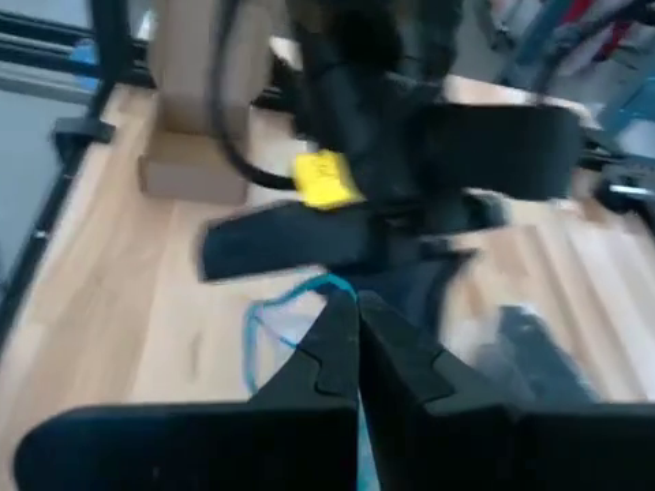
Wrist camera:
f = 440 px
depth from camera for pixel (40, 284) 0.358 m, roughly.
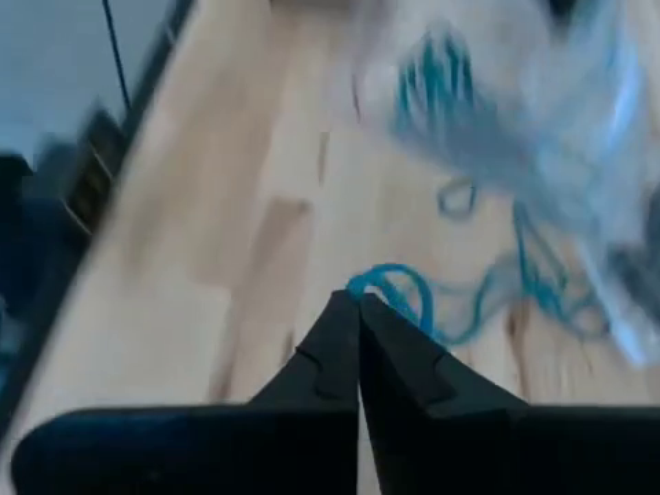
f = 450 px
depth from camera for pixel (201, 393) 0.253 m, roughly.
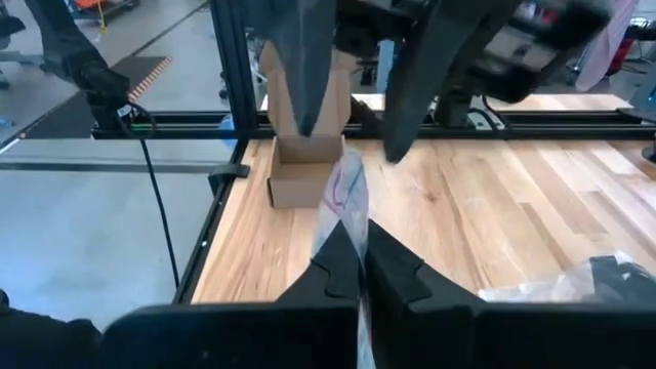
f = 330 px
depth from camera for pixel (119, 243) 1.372 m, roughly.
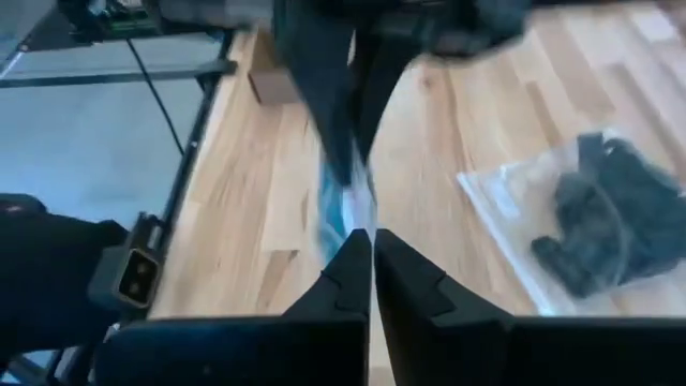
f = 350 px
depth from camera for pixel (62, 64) 1.878 m, roughly.
